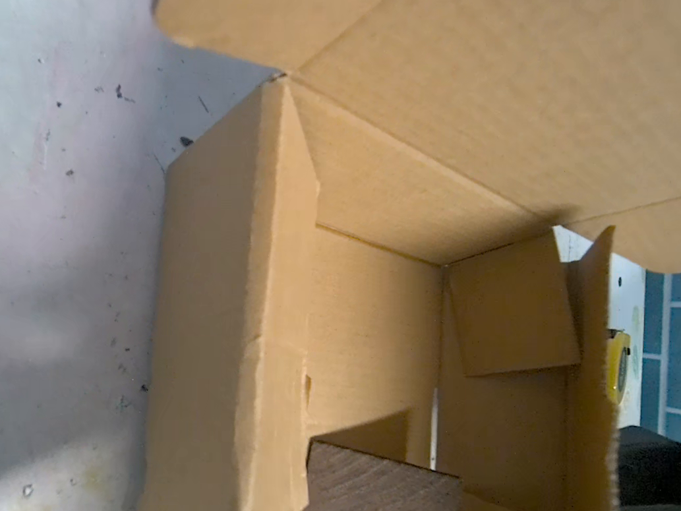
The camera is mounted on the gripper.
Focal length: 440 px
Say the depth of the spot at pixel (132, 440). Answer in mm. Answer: 119 mm
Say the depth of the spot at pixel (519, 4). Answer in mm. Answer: 76 mm
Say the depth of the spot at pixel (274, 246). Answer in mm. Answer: 89 mm
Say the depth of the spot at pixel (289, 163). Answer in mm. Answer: 96 mm
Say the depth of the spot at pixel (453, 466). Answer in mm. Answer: 192 mm
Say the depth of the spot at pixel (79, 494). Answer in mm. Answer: 106 mm
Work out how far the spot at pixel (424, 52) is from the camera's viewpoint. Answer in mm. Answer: 85 mm
